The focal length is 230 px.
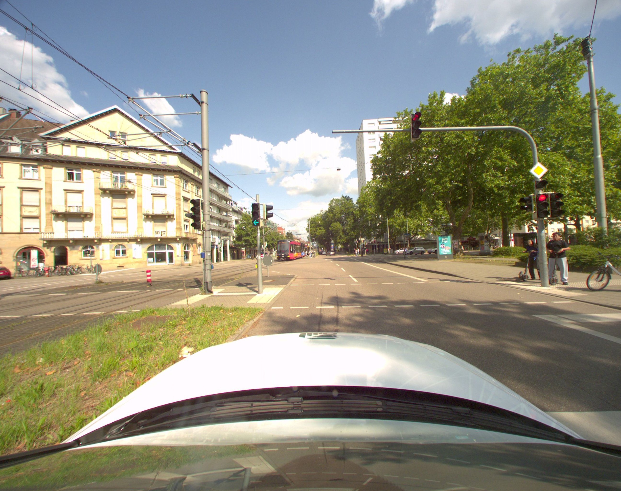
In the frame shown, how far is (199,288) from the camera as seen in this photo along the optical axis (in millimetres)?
10202

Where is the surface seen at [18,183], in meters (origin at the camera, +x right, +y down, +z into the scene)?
(-39.07, -7.92, 30.67)

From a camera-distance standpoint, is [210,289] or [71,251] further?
[71,251]

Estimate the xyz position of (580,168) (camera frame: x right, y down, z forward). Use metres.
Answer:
(25.64, -7.18, 22.39)

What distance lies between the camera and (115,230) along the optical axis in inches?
1359

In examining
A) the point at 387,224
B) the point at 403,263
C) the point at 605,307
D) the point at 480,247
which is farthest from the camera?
the point at 387,224

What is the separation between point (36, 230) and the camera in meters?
31.3

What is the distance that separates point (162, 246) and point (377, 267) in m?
33.9

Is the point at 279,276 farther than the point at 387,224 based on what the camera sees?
No

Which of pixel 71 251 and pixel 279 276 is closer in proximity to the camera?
pixel 279 276

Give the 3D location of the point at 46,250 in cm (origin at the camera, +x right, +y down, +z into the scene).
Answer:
(-3621, 87, 3135)

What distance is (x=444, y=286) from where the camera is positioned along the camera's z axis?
8.96 meters

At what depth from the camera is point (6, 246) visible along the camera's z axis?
98.2 feet

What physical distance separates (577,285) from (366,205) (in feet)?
176

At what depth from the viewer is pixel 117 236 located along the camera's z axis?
34343 millimetres

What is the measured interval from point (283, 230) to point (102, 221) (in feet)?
93.7

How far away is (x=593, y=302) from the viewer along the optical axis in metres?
5.86

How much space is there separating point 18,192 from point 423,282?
49.0m

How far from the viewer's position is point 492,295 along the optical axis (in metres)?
6.98

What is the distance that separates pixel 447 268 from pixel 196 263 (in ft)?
133

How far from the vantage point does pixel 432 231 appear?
63628 mm

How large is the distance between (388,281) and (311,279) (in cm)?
380

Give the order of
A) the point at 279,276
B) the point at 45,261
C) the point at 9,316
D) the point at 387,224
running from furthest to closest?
the point at 387,224, the point at 45,261, the point at 279,276, the point at 9,316
